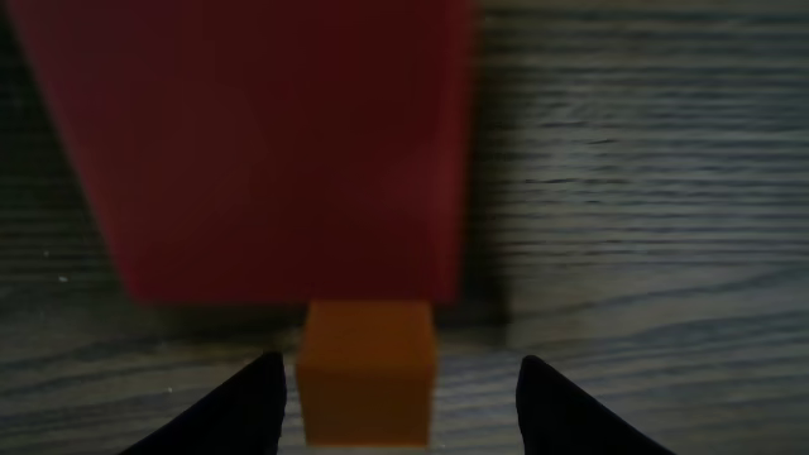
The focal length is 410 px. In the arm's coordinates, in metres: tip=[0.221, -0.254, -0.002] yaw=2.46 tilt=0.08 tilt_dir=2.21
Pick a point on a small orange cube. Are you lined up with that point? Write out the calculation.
Small orange cube: pixel (367, 370)
Going straight down, the gripper lands at: (396, 380)
Offset right in the image ≈ -0.006 m
Offset up in the image ≈ 0.018 m
Image right, in the arm's axes = (cos(yaw), sin(yaw)) = (cos(2.46), sin(2.46)) = (-0.777, 0.630)
Image up, in the arm's axes = (-sin(yaw), cos(yaw)) = (-0.630, -0.777)
Move = offset right · image right + offset up · image up = -0.006 · (-0.777, 0.630) + 0.018 · (-0.630, -0.777) = (-0.007, -0.018) m
Target = tip + move = (0.221, -0.254) + (-0.007, -0.018) = (0.214, -0.272) m
Length of the move = √((-0.007)² + (-0.018)²) = 0.019 m
Lined up (within 0.02 m)? 0.019 < 0.02, so yes
